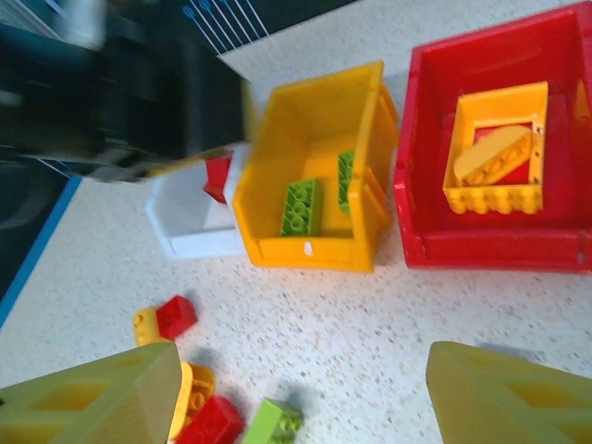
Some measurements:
**Question:** From where this photo was taken, how far away is the yellow brick located at [490, 153]? Use cm.
**Answer:** approx. 26.8 cm

**Question:** Which one is deeper in the image, the spot at [411, 106] or the spot at [361, 81]?
**Answer:** the spot at [361, 81]

**Question:** At what distance from the camera does the spot at [449, 89] appear? Use cm.
**Answer:** approx. 31.9 cm

**Question:** Which is the more distant of the spot at [324, 151] and the spot at [253, 80]?
**Answer:** the spot at [253, 80]

**Question:** Seen from the camera, which is farther off, the spot at [135, 294] or the spot at [573, 293]?
**Answer:** the spot at [135, 294]

**Question:** What is the direct line distance between the yellow brick located at [490, 153] and the spot at [411, 106]? Use cm.
**Answer:** approx. 6.9 cm

